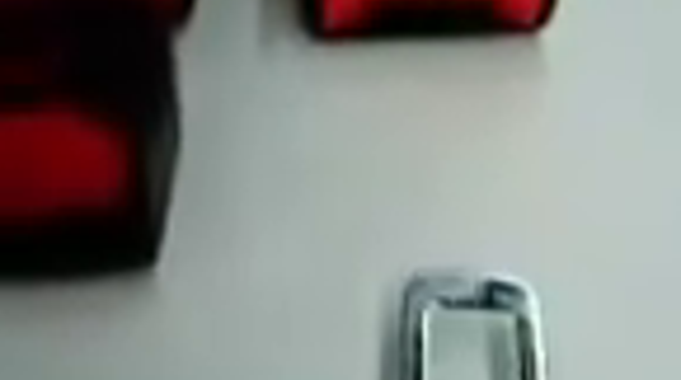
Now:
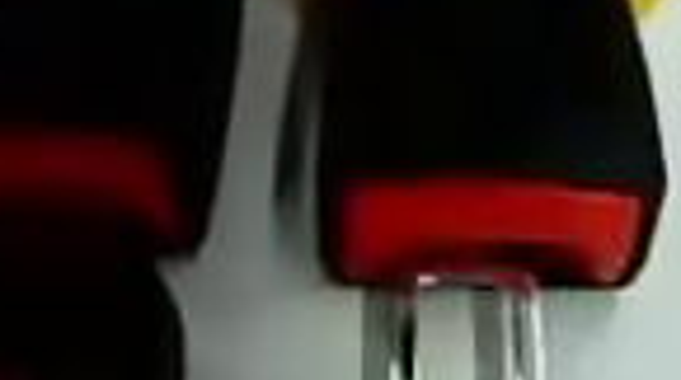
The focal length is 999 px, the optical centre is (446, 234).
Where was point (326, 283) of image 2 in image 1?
[305, 40]
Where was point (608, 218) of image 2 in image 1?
out of view
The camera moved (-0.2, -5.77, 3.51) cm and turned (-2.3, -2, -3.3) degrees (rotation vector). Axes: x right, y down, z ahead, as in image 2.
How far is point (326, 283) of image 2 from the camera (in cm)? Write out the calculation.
Same point in image 1: (305, 40)
Lens distortion: small
Corrected for the turn = (305, 40) rotated by (2.3, 2, 3.3) degrees = (352, -8)
Parallax in y = -8 - 283 = -291 px
Pixels from centre = -8 - 234 = -242 px
Depth = (focal length · move down - pixels from centre · move ahead) / parallax = (999 · (-5.77) - (-242) · 3.51) / (-291) = (-5764.23 - (-849.42)) / (-291) = -4914.81 / (-291) = 16.9 cm
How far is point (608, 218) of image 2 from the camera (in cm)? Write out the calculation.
Same point in image 1: out of view, so can't triangulate
Depth by eye ≈ 14.8 cm
